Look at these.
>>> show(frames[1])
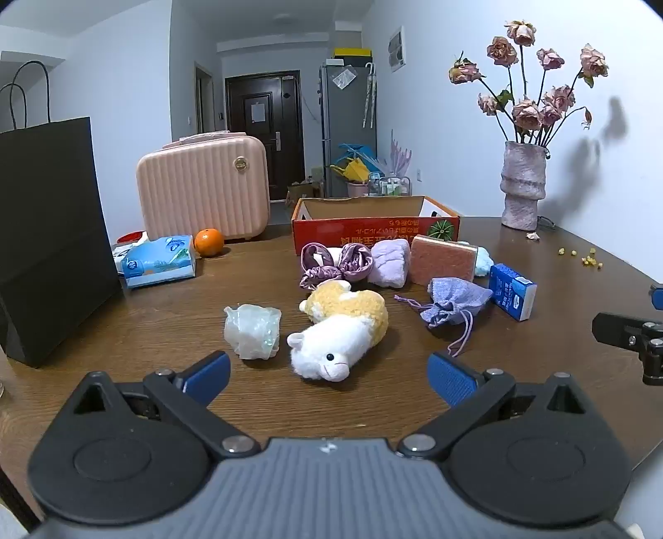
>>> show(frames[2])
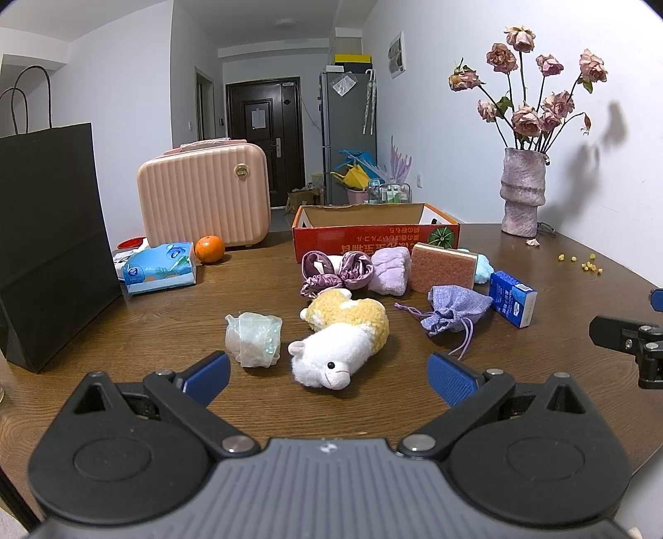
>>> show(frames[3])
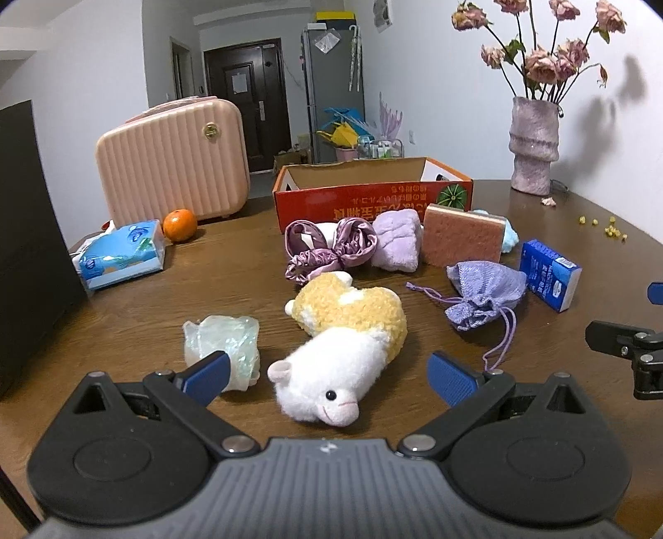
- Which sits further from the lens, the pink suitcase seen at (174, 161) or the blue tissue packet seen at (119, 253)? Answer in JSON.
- {"value": "pink suitcase"}
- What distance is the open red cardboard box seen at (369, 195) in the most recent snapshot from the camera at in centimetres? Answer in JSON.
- {"value_cm": 47}
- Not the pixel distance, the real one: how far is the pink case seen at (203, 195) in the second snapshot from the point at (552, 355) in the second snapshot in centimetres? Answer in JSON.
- {"value_cm": 71}
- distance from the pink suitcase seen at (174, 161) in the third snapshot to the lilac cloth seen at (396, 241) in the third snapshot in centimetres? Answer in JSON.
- {"value_cm": 44}
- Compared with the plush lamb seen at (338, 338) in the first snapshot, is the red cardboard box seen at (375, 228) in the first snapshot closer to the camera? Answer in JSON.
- {"value": false}
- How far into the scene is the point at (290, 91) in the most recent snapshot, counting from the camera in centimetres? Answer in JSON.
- {"value_cm": 413}
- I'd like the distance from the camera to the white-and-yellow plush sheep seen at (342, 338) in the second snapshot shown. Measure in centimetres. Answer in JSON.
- {"value_cm": 29}
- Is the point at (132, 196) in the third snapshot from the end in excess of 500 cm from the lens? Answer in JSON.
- {"value": false}
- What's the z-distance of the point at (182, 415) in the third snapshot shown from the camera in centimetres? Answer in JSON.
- {"value_cm": 7}
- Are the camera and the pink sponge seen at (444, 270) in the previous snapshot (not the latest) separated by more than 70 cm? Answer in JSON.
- {"value": false}
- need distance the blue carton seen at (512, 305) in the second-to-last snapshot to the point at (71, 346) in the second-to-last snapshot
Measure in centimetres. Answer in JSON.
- {"value_cm": 65}
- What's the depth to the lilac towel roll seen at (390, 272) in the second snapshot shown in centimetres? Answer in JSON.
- {"value_cm": 46}
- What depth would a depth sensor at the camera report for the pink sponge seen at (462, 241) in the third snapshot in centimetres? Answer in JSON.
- {"value_cm": 34}
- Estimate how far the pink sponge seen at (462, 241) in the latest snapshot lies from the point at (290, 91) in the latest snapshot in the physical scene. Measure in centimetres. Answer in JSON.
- {"value_cm": 478}
